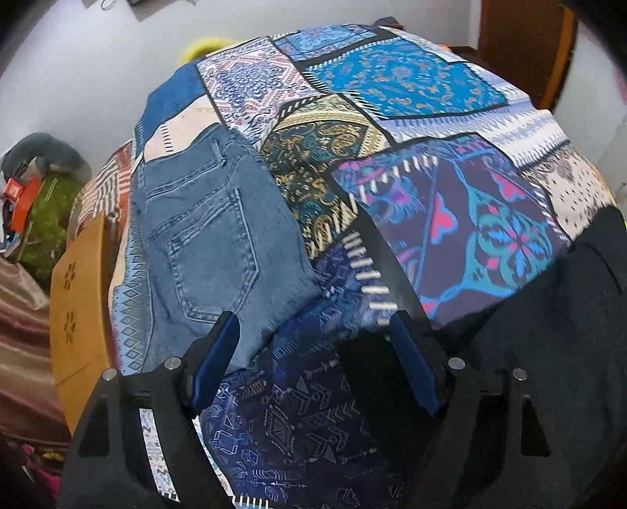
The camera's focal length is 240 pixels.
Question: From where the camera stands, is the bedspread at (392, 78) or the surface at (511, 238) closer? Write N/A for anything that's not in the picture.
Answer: surface at (511, 238)

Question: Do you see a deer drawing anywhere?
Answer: no

